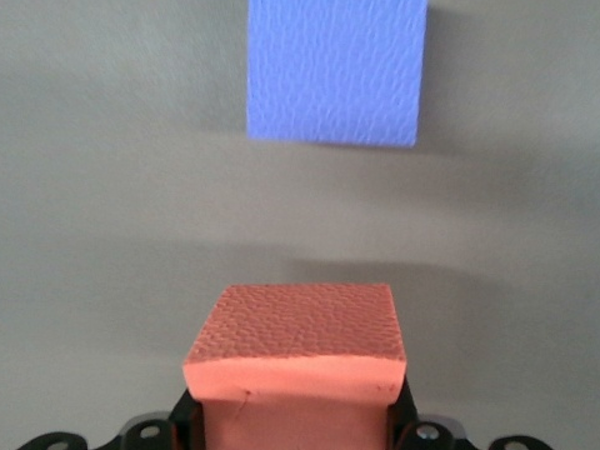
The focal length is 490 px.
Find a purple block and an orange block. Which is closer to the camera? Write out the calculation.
Purple block: pixel (336, 21), depth ≈ 15.7 cm
Orange block: pixel (295, 368), depth ≈ 12.7 cm
Depths: 12.7 < 15.7
Answer: orange block
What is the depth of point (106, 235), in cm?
24.7
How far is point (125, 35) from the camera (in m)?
0.223
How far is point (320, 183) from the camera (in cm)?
23.2
